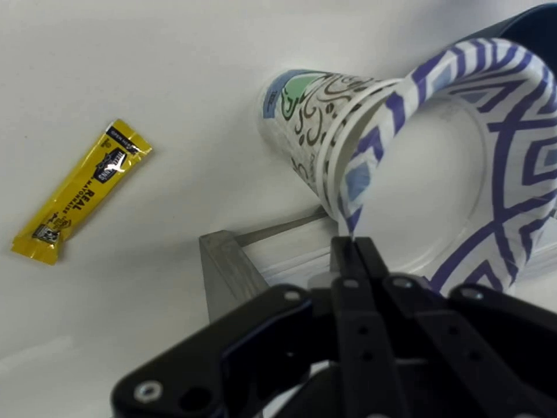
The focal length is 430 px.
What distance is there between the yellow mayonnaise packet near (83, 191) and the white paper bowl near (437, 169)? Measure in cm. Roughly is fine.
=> They're about 22 centimetres apart.
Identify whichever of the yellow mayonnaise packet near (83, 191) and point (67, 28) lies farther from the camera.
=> the yellow mayonnaise packet near (83, 191)
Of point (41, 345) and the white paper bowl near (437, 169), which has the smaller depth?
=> The white paper bowl near (437, 169) is the nearer one.
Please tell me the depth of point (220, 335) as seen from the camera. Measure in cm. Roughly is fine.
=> 10 centimetres from the camera.
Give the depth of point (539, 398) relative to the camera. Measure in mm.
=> 76 millimetres, roughly.
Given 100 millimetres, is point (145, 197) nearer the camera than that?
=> No.
